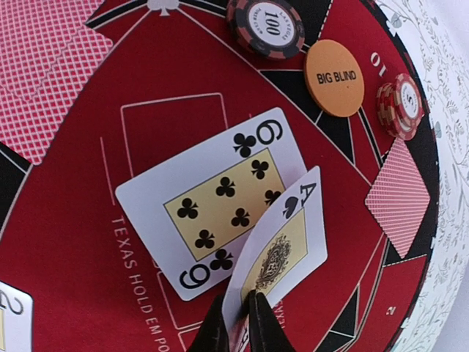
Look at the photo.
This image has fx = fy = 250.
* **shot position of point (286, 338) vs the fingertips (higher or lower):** lower
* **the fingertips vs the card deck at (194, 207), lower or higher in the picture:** lower
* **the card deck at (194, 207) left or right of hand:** left
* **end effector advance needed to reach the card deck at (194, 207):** 30 mm
